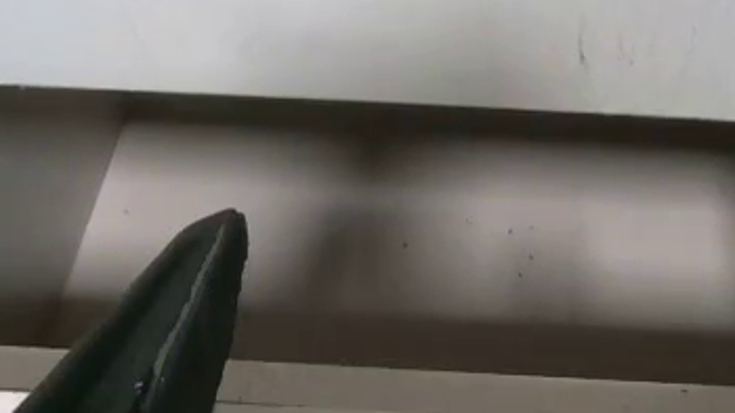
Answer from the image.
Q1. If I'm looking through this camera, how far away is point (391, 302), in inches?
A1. Around 12.5 inches

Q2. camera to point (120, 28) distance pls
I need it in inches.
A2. Around 5.5 inches

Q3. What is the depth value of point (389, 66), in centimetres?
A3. Around 13.6 centimetres

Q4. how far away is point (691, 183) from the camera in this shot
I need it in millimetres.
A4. Around 329 millimetres

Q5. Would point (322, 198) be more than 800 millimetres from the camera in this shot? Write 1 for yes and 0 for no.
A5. 0

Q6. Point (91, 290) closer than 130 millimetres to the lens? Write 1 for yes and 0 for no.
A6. 0

